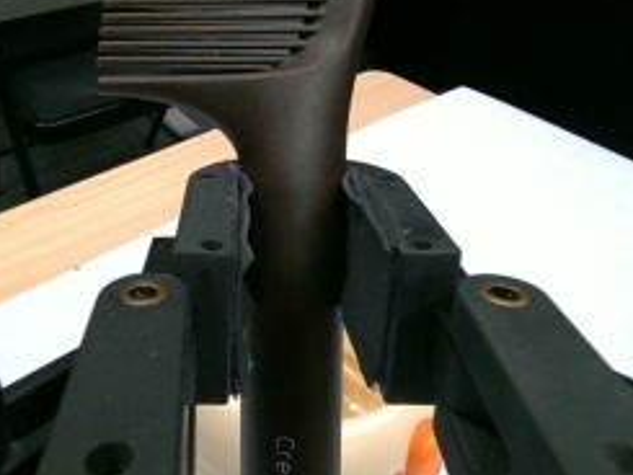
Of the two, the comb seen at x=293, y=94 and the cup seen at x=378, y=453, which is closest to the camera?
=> comb
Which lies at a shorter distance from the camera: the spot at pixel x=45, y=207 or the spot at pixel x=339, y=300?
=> spot at pixel x=339, y=300
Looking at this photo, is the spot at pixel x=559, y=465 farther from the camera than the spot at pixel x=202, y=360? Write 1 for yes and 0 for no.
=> 0
